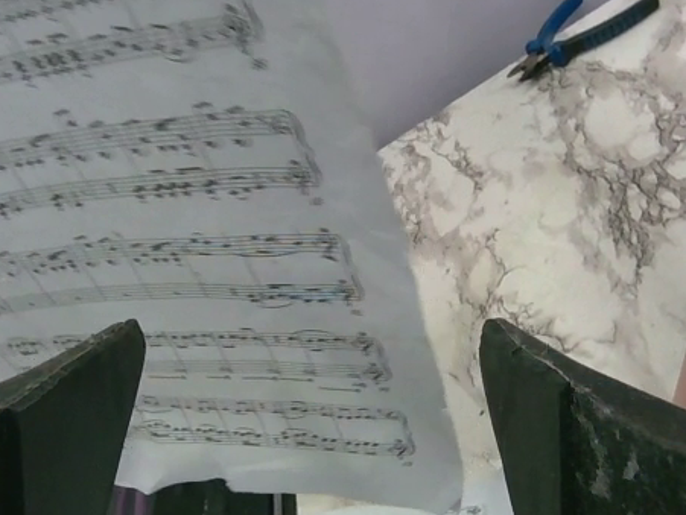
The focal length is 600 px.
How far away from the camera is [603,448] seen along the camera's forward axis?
3.20 inches

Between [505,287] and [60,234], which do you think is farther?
[505,287]

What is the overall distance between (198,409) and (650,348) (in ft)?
0.900

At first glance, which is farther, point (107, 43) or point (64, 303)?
point (64, 303)

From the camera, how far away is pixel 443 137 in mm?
664

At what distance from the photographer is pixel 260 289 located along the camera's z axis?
196 millimetres

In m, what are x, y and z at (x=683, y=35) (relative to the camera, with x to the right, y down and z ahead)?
(0.308, -0.201, 0.538)

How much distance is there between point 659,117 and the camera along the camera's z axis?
0.487 m

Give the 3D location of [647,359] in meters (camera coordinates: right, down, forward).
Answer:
(0.182, 0.061, 0.357)

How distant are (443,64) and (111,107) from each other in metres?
0.608

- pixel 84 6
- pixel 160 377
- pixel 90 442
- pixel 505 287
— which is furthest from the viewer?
pixel 505 287

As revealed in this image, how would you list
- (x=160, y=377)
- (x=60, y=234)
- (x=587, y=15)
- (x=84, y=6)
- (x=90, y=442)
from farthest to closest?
(x=587, y=15)
(x=160, y=377)
(x=60, y=234)
(x=84, y=6)
(x=90, y=442)

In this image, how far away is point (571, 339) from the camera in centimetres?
39.7

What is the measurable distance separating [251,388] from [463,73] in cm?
60.1

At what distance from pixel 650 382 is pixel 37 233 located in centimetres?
32.9

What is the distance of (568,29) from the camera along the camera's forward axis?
25.91 inches

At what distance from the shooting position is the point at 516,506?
12.1 centimetres

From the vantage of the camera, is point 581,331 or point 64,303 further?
point 581,331

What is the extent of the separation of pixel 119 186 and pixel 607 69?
1.727ft

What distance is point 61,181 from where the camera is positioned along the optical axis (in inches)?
7.35

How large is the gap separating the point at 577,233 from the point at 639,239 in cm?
4.8

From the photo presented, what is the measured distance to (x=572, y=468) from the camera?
0.092 metres

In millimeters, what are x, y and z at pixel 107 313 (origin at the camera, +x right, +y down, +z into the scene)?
(-87, 21, 219)
